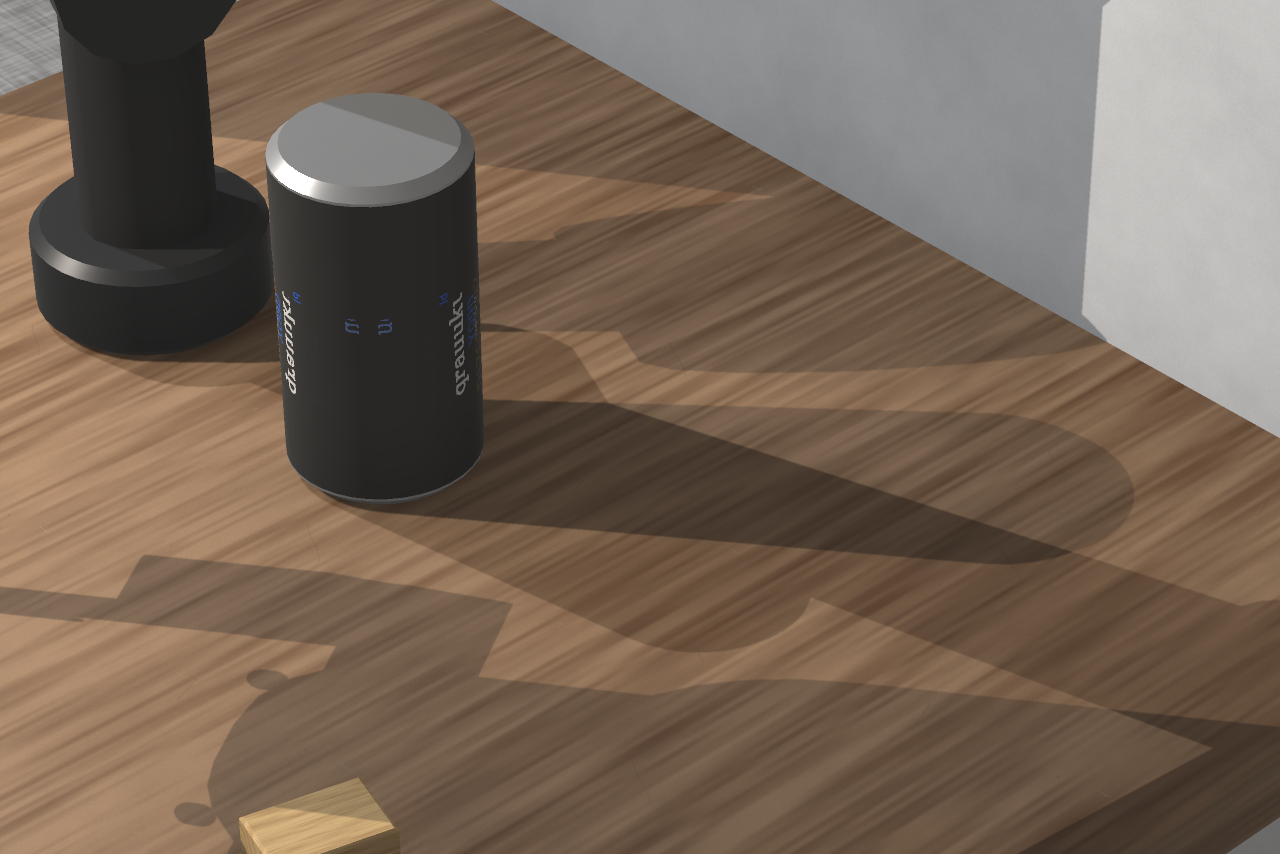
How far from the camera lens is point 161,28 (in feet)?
3.925

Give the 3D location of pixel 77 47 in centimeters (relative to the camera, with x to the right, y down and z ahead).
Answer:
(-18.9, -12.7, 121.4)

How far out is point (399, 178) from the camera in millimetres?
1125

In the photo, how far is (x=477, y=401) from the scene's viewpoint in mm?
1192

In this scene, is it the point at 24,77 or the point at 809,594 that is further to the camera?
the point at 24,77

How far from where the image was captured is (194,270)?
1.247 m

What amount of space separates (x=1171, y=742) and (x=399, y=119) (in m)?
0.312

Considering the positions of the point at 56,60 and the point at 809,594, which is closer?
the point at 809,594

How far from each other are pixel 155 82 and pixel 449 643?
8.98 inches

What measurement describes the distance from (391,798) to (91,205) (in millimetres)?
283

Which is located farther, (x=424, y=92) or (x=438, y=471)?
(x=424, y=92)

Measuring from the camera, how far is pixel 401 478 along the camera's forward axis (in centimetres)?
118.1

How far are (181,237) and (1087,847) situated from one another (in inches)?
15.75

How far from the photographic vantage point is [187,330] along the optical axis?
1256mm

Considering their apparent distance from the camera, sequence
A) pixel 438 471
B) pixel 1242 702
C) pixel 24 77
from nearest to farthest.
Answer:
pixel 1242 702 < pixel 438 471 < pixel 24 77

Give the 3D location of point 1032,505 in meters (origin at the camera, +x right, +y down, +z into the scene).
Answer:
(0.129, 0.026, 1.190)

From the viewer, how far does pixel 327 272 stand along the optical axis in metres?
1.137

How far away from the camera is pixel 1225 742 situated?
1.092 meters

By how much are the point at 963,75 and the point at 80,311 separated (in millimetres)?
319

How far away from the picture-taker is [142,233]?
1.251 meters

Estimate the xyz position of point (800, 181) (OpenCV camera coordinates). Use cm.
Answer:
(6.0, -9.2, 135.7)

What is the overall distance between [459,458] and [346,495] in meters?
0.039

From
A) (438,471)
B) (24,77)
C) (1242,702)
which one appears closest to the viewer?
(1242,702)
